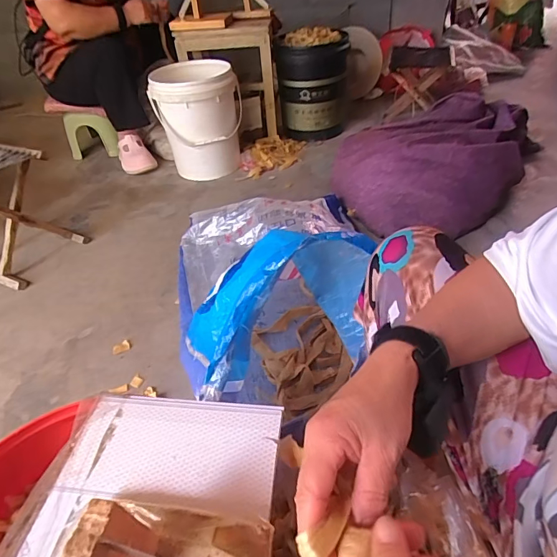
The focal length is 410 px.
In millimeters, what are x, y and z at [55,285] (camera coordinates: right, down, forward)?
(-613, 18, 1127)

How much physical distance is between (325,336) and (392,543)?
64.6 cm

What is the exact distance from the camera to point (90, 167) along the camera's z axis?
5.525 ft

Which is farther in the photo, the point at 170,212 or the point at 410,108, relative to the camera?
the point at 410,108

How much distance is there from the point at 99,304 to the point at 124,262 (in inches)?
6.74

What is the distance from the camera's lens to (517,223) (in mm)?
1198

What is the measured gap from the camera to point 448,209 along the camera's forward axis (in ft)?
3.603

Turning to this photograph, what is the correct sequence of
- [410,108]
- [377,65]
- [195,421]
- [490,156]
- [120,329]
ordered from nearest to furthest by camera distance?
[195,421] < [120,329] < [490,156] < [410,108] < [377,65]

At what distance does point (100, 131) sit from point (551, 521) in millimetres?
1787

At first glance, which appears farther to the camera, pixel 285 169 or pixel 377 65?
pixel 377 65

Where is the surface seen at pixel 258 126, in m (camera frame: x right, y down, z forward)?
(-0.082, -0.632, 1.706)

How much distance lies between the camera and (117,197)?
4.881ft

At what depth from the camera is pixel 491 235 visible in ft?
3.824

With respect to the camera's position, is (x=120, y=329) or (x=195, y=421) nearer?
(x=195, y=421)

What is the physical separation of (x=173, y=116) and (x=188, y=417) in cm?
119.4

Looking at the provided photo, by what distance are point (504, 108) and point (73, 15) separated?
1356mm

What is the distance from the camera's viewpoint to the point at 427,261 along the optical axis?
447mm

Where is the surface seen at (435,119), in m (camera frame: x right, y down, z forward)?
(0.470, -0.476, 1.229)

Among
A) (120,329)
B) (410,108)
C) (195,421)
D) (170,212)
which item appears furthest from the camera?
(410,108)

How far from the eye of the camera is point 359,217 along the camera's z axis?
46.72 inches

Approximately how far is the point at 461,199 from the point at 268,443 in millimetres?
960

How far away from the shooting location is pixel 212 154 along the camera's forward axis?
1.455 meters

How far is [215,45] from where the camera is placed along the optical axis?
1.461m
